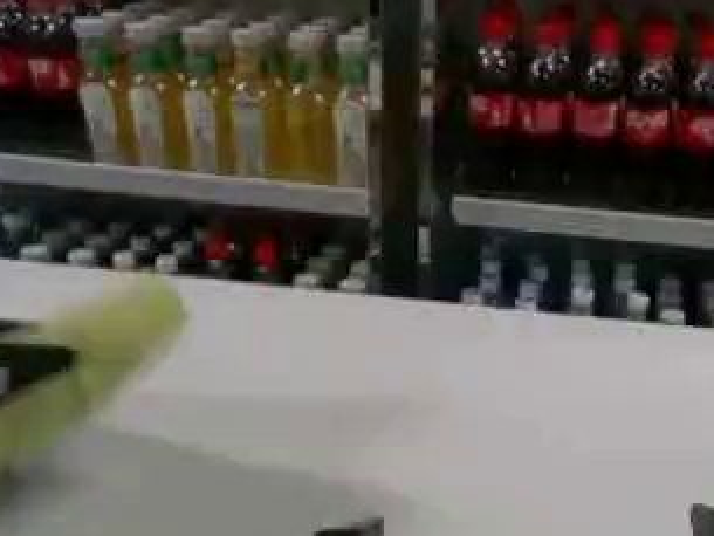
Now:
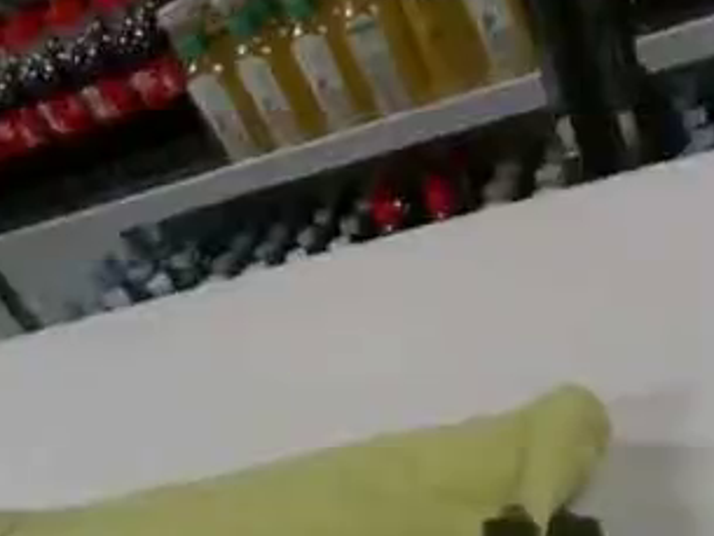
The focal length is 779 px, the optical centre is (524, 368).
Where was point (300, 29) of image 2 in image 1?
[195, 83]
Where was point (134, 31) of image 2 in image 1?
[47, 24]
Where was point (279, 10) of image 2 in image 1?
[182, 61]
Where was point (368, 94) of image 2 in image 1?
[233, 155]
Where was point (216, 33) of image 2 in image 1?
[121, 56]
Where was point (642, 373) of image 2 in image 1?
[294, 407]
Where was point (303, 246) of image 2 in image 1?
[133, 251]
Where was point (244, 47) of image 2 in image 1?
[142, 77]
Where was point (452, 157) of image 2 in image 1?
[290, 226]
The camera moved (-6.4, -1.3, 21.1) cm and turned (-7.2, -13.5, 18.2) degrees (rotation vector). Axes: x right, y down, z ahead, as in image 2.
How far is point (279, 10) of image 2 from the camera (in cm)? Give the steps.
In image 1: (182, 61)
Lens distortion: small
Corrected for the turn = (182, 61) rotated by (7.2, 13.5, -18.2) degrees = (282, 68)
Disparity in y = 68 - 10 = 58 px
Pixels from centre = 68 - 368 = -300 px
Depth = (focal length * move down - pixels from centre * move ahead) / disparity = (779 * (-1.3) - (-300) * 21.1) / 58 = (-1012.7 - (-6330)) / 58 = 5317.3 / 58 = 91.7 cm
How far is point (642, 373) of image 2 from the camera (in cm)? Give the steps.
In image 1: (294, 407)
Lens distortion: small
Corrected for the turn = (294, 407) rotated by (7.2, 13.5, -18.2) degrees = (489, 349)
Disparity in x = 489 - 642 = -153 px
Pixels from centre = 489 - 524 = -35 px
Depth = (focal length * move right - pixels from centre * move ahead) / disparity = (779 * (-6.4) - (-35) * 21.1) / (-153) = (-4985.6 - (-738.5)) / (-153) = -4247.1 / (-153) = 27.8 cm
